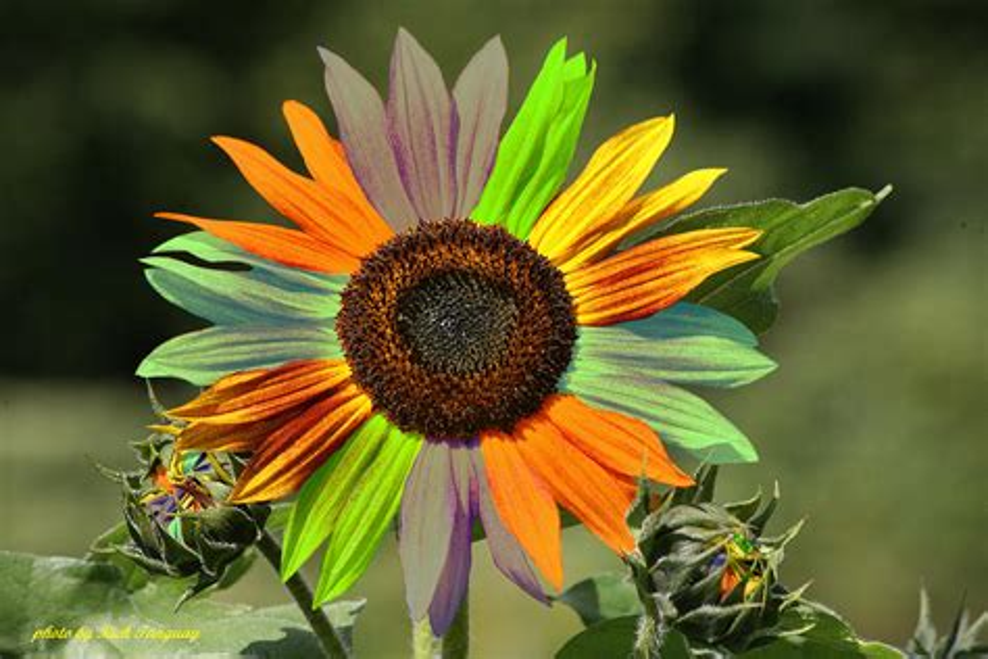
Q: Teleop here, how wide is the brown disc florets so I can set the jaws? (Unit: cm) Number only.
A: 5.5
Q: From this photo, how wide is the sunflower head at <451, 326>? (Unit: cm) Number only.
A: 14.3
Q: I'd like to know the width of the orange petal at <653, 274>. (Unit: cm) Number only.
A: 1.5
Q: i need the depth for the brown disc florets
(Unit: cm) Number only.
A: 65.2
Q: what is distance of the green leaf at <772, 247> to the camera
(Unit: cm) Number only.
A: 67.8
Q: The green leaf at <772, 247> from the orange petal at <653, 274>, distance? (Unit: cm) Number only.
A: 5.0
